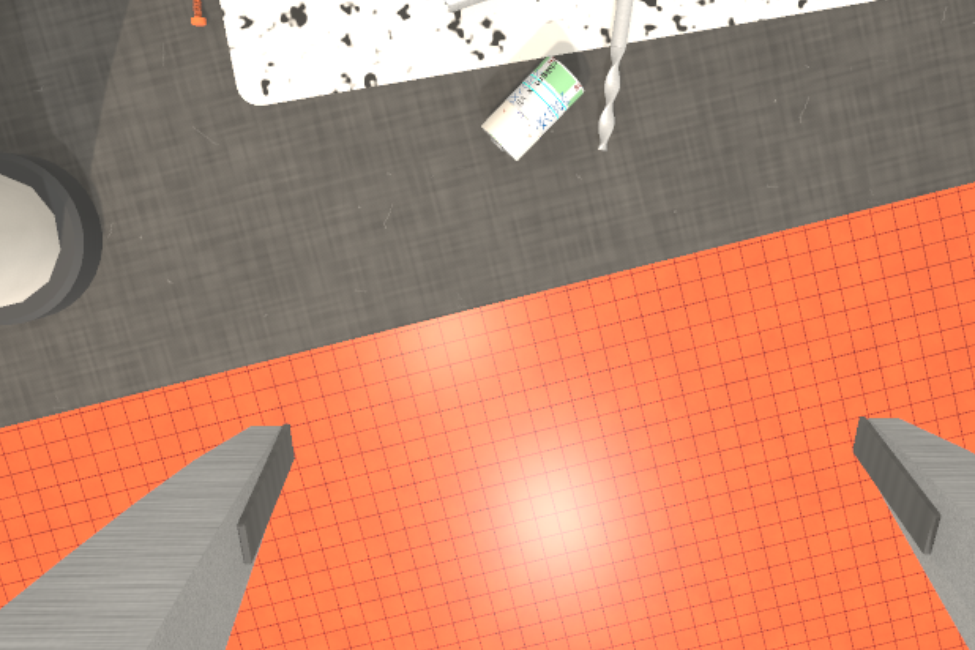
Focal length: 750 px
Operator: Which direction along each gripper axis, and how far, to get the fingertips on the bolt?
Robot: Left: 6.8 inches, then up: 2.2 inches, then forward: 11.7 inches
Operator: Robot self-check: advance 20 inches in gripper direction; still short of the battery at (532, 108)?
Robot: No
Operator: My fingers need to get to the drill bit at (617, 48). Left or right, up or down, forward or back, by how much each?
Robot: Right: 1.8 inches, then up: 1.4 inches, then forward: 11.3 inches
Operator: What's the lateral misalignment of the point at (191, 281) relative to the jaws?
Robot: Left: 7.2 inches
Operator: How much up or down, in tool terms, separates the jaws' aim from the battery at (532, 108)?
Robot: Up: 0.4 inches
Operator: What forward advance puts the fingertips level with the point at (191, 281)?
Robot: Around 10.2 inches
